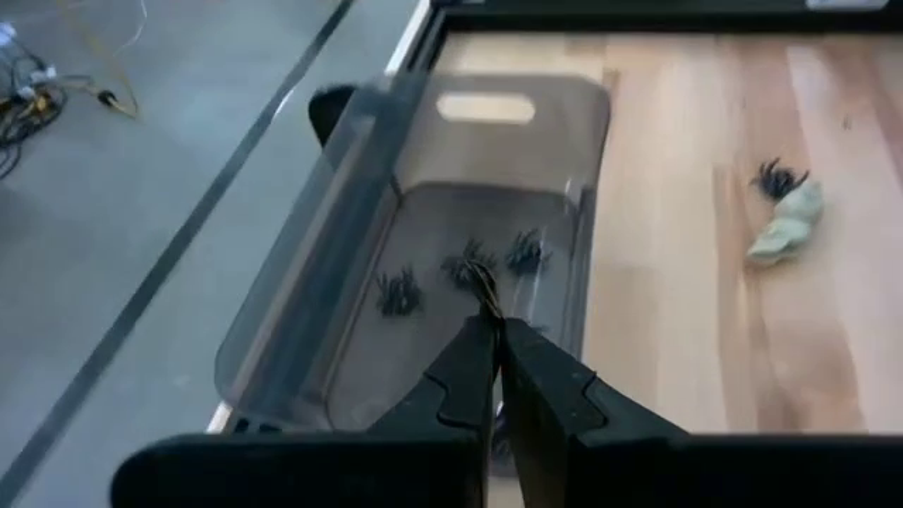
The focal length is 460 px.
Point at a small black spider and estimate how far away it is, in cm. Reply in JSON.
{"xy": [400, 301], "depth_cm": 27.0}
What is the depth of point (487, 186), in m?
0.31
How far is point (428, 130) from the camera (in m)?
0.30
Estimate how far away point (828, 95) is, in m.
0.31
